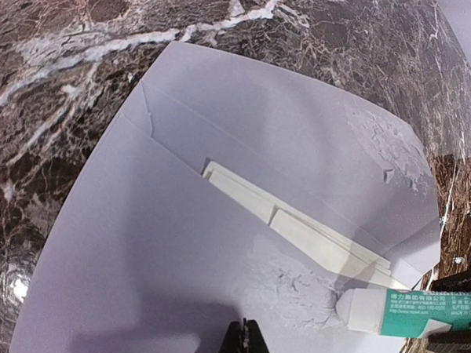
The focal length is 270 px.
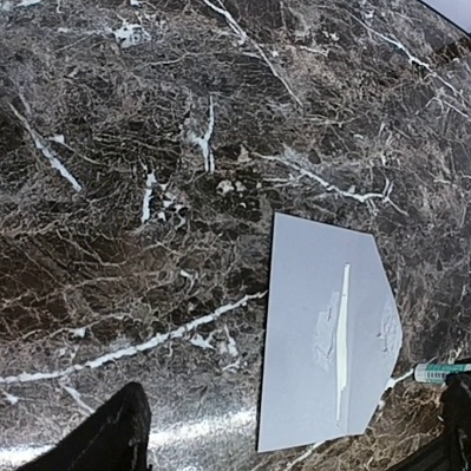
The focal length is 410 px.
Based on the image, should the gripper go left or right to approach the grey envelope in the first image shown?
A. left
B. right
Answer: A
